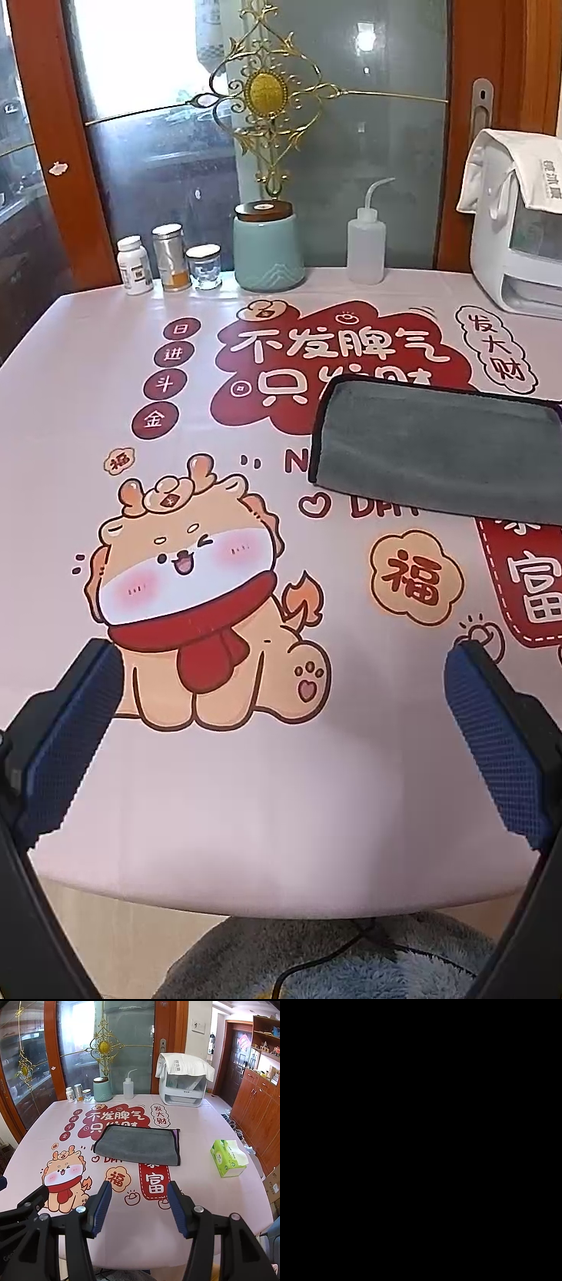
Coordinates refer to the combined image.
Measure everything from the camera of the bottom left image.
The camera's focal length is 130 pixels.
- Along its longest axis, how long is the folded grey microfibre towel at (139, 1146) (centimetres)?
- It measures roughly 31.3cm.
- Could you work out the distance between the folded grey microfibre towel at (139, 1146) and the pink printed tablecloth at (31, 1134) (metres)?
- Estimated: 0.603m.
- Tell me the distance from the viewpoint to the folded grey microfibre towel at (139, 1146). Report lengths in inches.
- Roughly 18.8in from the viewpoint.
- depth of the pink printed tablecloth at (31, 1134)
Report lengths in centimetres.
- I'd say 54.6cm.
